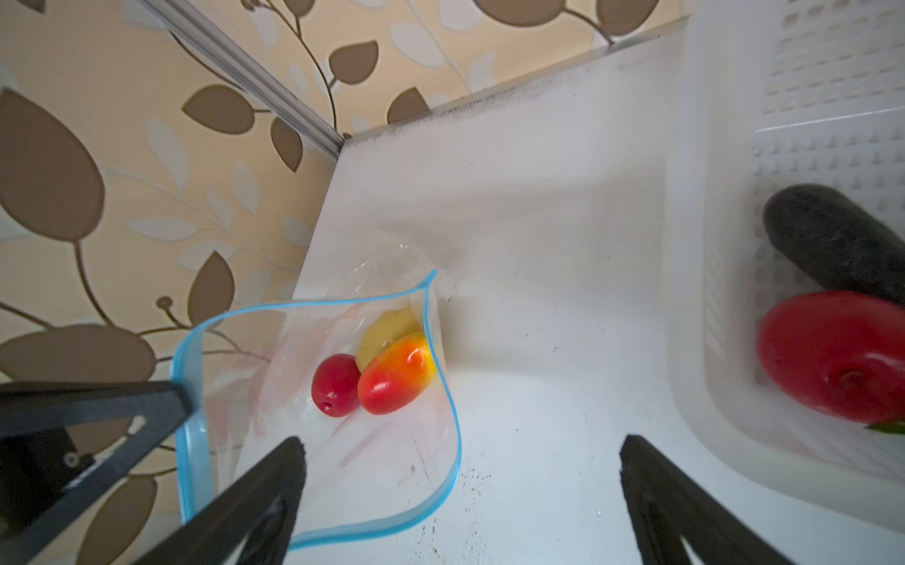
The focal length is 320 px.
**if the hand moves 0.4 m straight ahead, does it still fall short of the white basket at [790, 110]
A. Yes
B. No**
B

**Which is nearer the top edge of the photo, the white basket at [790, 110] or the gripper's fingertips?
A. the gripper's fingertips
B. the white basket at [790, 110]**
B

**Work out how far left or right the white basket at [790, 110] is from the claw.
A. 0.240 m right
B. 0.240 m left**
A

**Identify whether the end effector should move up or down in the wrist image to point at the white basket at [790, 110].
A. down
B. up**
B

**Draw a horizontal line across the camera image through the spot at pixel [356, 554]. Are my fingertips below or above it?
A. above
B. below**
A

